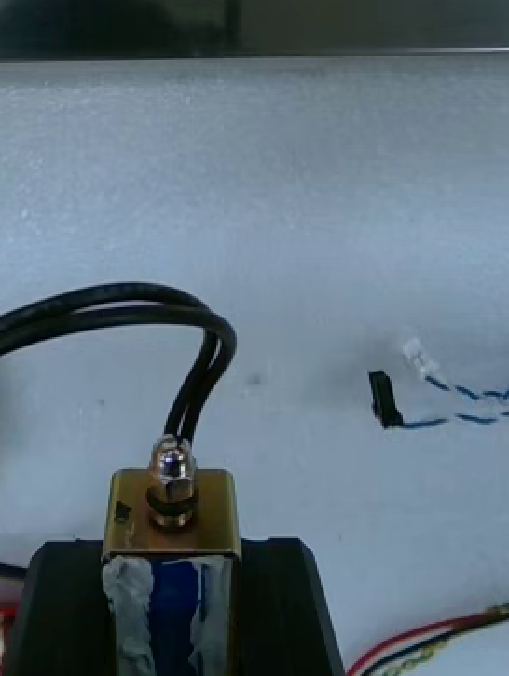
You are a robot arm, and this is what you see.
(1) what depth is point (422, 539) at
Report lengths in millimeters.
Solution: 205 mm
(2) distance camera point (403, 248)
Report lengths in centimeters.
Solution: 15.6 cm
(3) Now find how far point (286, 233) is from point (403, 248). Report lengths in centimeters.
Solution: 2.6 cm
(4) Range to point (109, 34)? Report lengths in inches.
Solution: 3.6 in
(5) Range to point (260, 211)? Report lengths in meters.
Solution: 0.143 m
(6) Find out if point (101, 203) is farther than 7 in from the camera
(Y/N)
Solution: N
